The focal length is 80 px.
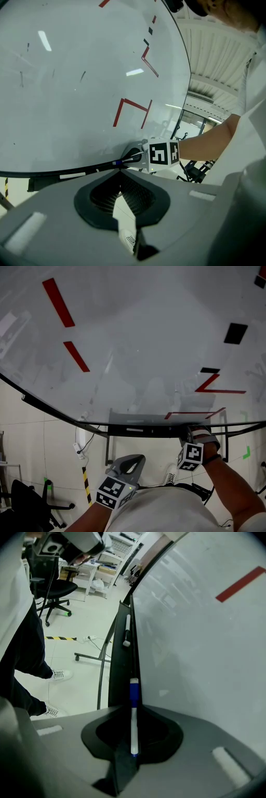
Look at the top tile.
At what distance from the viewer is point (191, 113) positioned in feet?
13.318

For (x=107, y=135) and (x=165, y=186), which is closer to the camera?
(x=165, y=186)

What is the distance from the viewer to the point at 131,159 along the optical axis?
287 mm

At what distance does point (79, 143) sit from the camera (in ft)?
0.517

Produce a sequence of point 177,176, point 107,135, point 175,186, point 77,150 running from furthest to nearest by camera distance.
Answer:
point 177,176 → point 107,135 → point 77,150 → point 175,186

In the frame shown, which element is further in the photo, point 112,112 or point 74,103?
point 112,112

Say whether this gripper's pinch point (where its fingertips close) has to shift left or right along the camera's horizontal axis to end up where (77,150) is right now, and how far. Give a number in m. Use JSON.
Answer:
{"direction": "left", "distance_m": 0.124}

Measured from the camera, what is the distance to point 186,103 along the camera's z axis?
3.663 metres

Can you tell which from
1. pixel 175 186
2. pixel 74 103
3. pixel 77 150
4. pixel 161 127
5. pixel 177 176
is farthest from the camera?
pixel 177 176

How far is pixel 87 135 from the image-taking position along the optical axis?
16.6 cm

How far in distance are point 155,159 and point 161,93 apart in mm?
297

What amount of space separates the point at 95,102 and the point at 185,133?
15.350ft

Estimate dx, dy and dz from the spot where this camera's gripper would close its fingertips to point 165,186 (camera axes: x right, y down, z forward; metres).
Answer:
(0.038, -0.006, -0.051)

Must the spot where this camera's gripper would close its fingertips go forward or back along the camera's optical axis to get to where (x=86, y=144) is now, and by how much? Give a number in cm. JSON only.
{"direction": "forward", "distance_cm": 6.3}

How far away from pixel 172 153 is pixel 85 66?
0.849 ft

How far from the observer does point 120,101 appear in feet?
0.646

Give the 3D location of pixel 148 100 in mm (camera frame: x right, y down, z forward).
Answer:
(62, -123, 286)

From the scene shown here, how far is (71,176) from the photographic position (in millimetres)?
150

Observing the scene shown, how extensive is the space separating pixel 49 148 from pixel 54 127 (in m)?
0.050

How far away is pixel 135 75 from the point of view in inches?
7.61

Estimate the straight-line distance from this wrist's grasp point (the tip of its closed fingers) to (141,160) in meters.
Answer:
0.157

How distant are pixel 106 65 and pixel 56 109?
0.135 metres

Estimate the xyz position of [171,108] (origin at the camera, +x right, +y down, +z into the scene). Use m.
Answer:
(0.267, -0.166, 0.507)

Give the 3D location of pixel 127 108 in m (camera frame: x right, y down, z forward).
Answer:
(-0.014, -0.072, 0.227)

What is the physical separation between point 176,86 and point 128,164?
536 mm

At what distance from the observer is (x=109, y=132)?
213mm
